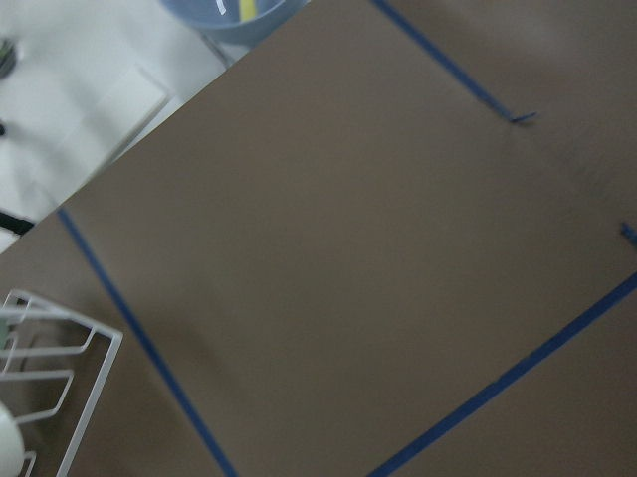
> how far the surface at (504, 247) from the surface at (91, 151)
494mm
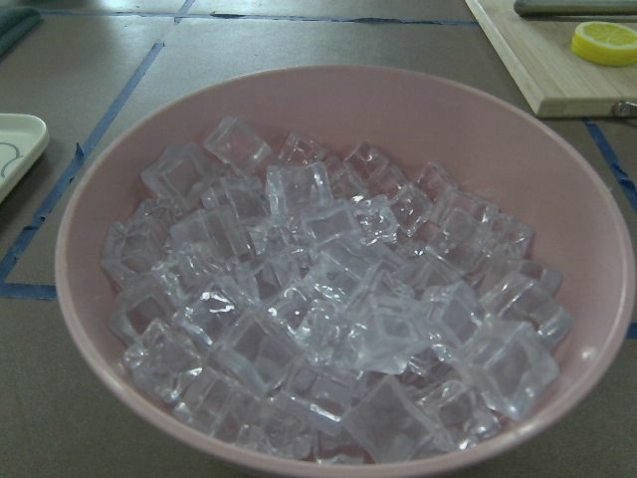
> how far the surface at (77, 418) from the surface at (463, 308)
179mm
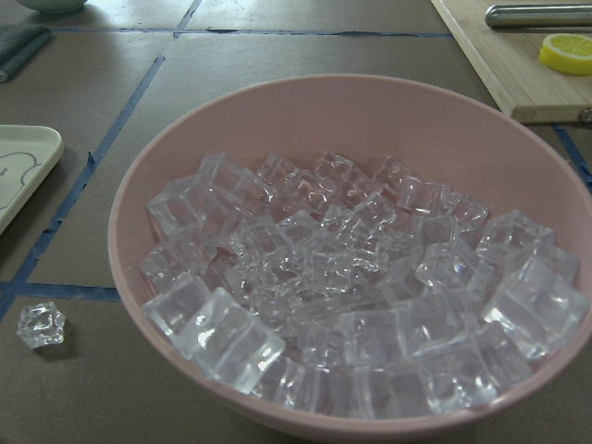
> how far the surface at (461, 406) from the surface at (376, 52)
442mm
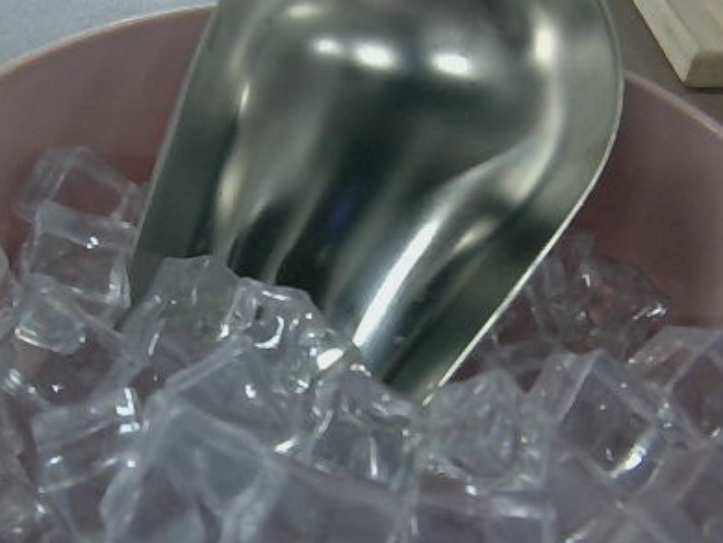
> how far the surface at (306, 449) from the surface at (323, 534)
22mm
